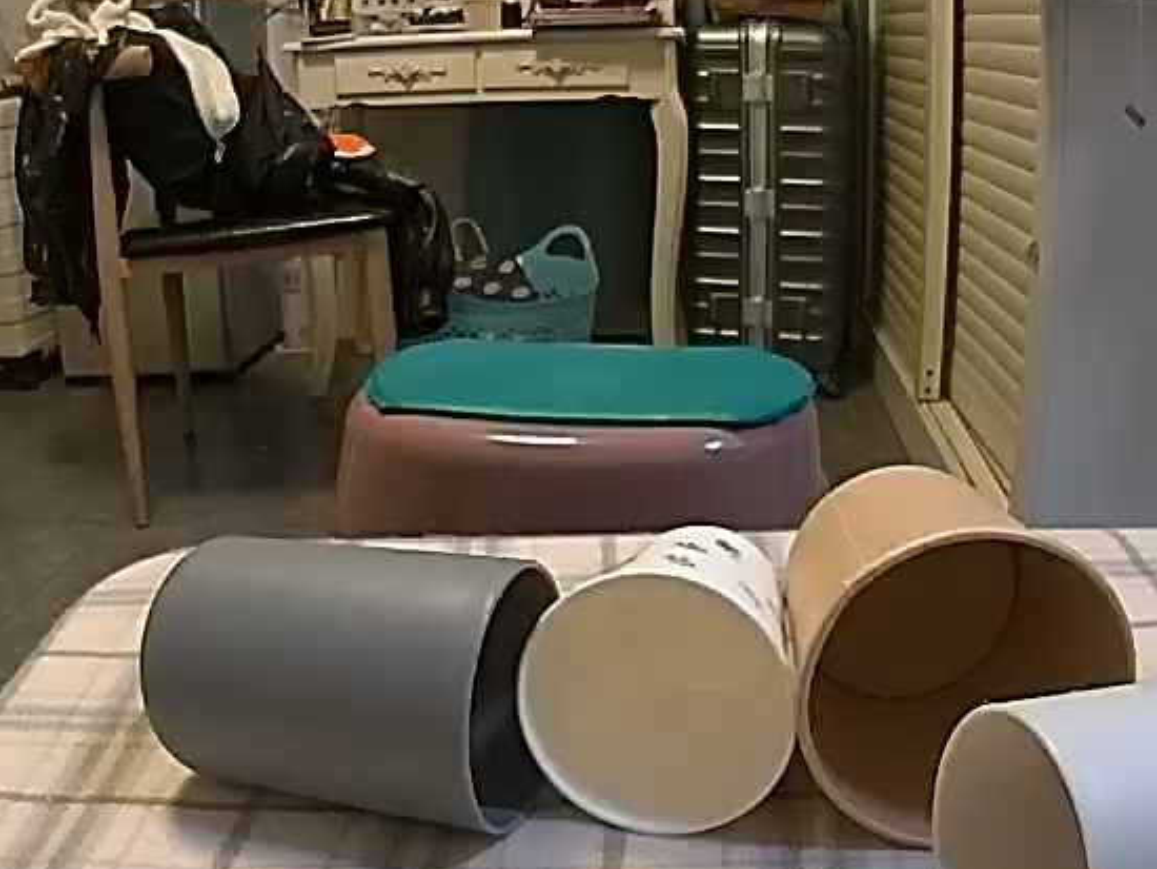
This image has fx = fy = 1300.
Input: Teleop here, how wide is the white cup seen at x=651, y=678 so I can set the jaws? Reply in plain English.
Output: Maybe 7.1 cm.
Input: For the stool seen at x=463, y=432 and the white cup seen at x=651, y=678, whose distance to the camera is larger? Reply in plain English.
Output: It would be the stool.
